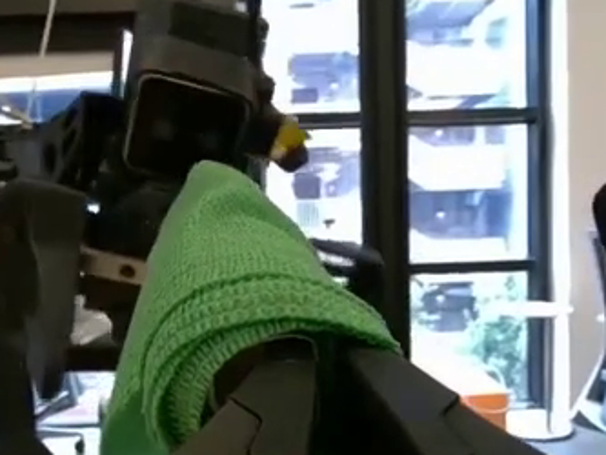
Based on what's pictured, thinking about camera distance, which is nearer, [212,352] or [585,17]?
[212,352]

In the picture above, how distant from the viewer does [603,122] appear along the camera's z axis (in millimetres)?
3209

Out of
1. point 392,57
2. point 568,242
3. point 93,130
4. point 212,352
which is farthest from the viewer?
point 568,242

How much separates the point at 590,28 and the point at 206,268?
11.890 ft

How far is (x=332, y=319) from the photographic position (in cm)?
9.6

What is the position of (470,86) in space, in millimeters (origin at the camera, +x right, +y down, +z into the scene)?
(952, -804, 3497)

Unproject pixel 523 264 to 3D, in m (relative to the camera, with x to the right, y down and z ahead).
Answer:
(1.267, 0.222, 3.492)

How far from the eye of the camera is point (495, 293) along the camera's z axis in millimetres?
3510

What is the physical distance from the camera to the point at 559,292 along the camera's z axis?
3.244 meters

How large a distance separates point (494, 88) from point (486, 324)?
1.368 meters

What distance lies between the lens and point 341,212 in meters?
3.462

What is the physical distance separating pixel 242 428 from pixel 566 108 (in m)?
3.509

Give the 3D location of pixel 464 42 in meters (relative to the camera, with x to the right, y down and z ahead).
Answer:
(0.917, -1.051, 3.490)

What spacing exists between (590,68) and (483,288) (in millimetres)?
1304

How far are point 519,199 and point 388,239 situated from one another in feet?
10.545

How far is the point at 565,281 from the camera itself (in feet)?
10.522

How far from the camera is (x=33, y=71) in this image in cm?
323.3

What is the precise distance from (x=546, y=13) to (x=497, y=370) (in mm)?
2032

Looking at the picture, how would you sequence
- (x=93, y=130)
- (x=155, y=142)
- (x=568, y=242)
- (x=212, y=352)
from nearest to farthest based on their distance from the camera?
(x=212, y=352) → (x=155, y=142) → (x=93, y=130) → (x=568, y=242)

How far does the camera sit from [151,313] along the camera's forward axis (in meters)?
0.108

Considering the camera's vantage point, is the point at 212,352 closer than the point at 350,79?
Yes

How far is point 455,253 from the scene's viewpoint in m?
3.519
